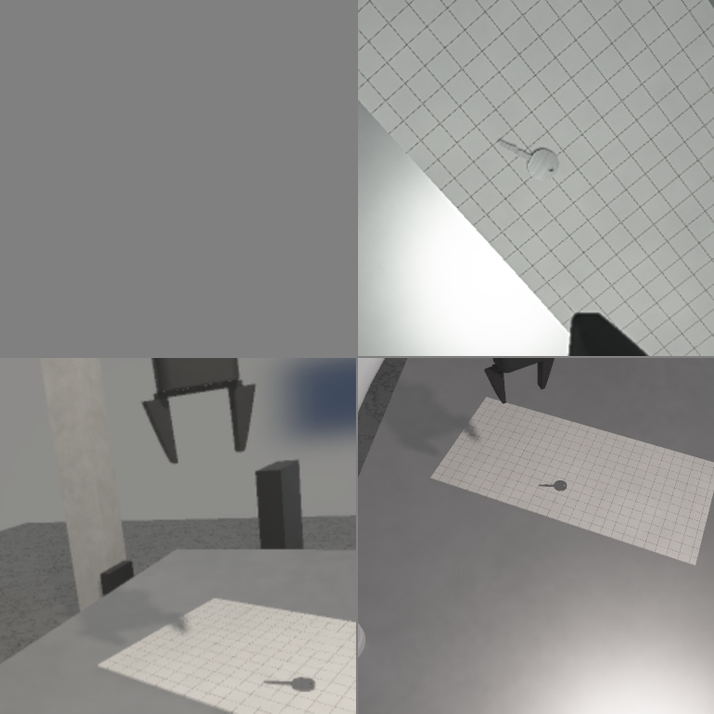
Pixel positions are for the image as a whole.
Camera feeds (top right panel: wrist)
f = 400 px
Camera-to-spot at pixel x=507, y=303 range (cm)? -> roughly 40.1 cm
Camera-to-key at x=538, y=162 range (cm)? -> roughly 37.4 cm
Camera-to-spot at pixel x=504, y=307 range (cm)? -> roughly 40.1 cm
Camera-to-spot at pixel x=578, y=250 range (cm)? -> roughly 40.2 cm
